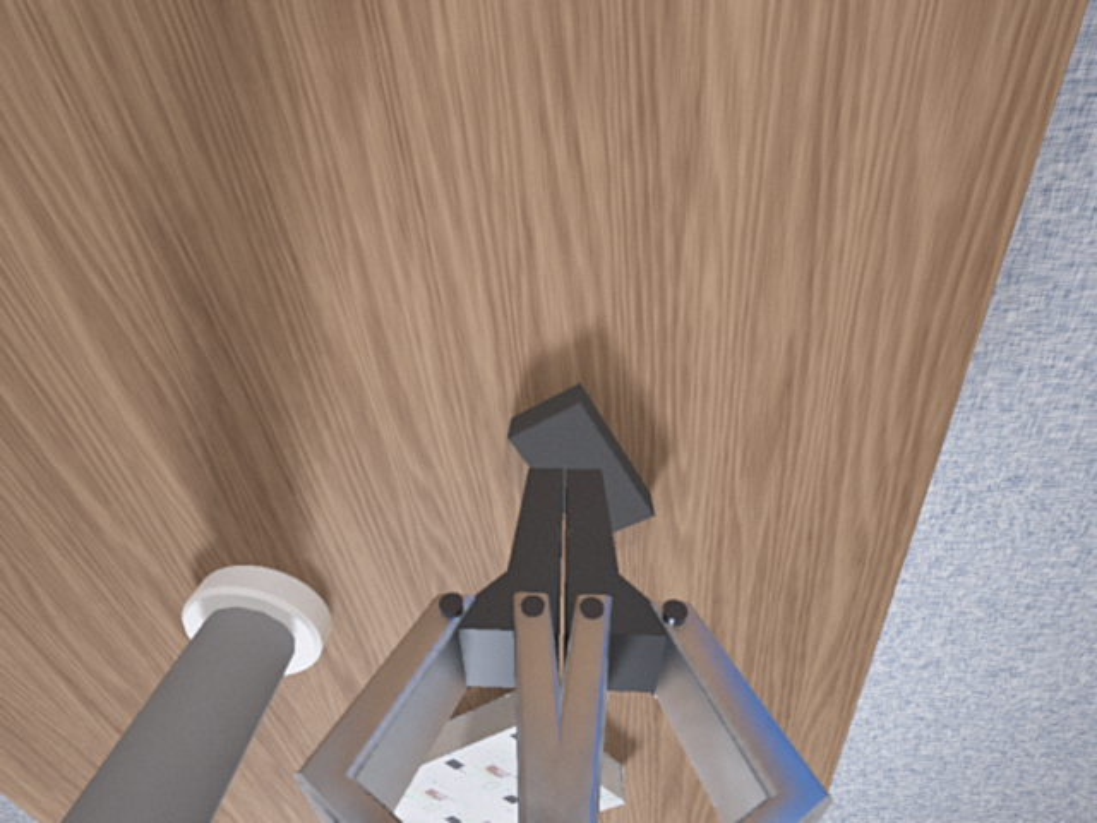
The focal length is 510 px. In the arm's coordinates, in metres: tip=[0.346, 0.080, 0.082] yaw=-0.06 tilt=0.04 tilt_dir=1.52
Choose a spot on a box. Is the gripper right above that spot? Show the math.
Box: at (581, 443)
Where the gripper would land: (567, 329)
Gap right in the image: about 0.007 m
Gap up in the image: about -0.051 m
Image right, in the arm's axes = (cos(yaw), sin(yaw)) = (cos(-0.06), sin(-0.06)) = (0.998, -0.060)
Image up, in the arm's axes = (-sin(yaw), cos(yaw)) = (0.060, 0.998)
Move = gap right * image right + gap up * image up = 0.007 * (0.998, -0.060) + (-0.051) * (0.060, 0.998) = (0.004, -0.051) m
Goal = tip + move = (0.346, 0.080) + (0.004, -0.051) = (0.350, 0.029) m
Length of the move = sqrt(0.004^2 + (-0.051)^2) = 0.051 m
Lined up (within 0.02 m)? 0.051 >= 0.02, so no
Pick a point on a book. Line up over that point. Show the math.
Book: at (482, 772)
Where the gripper would land: (567, 329)
Gap right in the image: about -0.060 m
Gap up in the image: about -0.355 m
Image right, in the arm's axes = (cos(yaw), sin(yaw)) = (cos(-0.06), sin(-0.06)) = (0.998, -0.060)
Image up, in the arm's axes = (-sin(yaw), cos(yaw)) = (0.060, 0.998)
Move = gap right * image right + gap up * image up = -0.060 * (0.998, -0.060) + (-0.355) * (0.060, 0.998) = (-0.081, -0.351) m
Goal = tip + move = (0.346, 0.080) + (-0.081, -0.351) = (0.265, -0.271) m
Length of the move = sqrt((-0.081)^2 + (-0.351)^2) = 0.360 m
Lined up before moving (within 0.02 m)? 0.360 >= 0.02, so no
